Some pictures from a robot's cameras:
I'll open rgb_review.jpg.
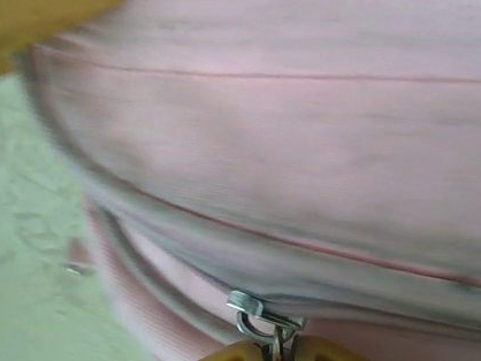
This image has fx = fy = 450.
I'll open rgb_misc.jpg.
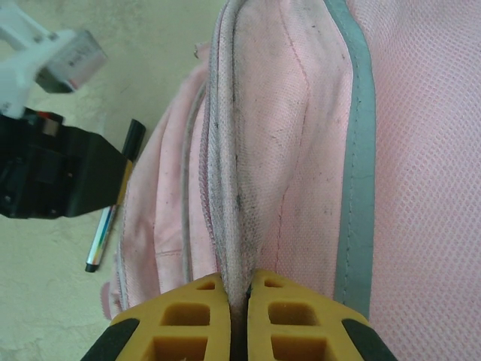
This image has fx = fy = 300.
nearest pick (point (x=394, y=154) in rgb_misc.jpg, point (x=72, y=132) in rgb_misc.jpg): Point (x=394, y=154) in rgb_misc.jpg
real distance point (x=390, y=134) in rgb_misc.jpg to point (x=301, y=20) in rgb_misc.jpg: 8 centimetres
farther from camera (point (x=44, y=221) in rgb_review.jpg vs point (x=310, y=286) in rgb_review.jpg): Point (x=44, y=221) in rgb_review.jpg
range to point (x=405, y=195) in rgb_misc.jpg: 15 centimetres
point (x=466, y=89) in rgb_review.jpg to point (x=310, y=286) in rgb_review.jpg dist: 4 centimetres
